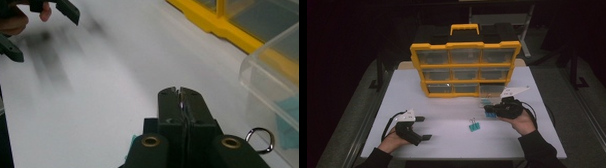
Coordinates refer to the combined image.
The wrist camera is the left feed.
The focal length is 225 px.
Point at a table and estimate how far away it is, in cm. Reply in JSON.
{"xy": [117, 93], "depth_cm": 27.6}
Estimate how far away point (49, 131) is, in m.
0.26
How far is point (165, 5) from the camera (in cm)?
37.1
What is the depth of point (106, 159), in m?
0.23
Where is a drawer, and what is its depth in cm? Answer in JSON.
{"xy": [298, 68], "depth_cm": 19.4}
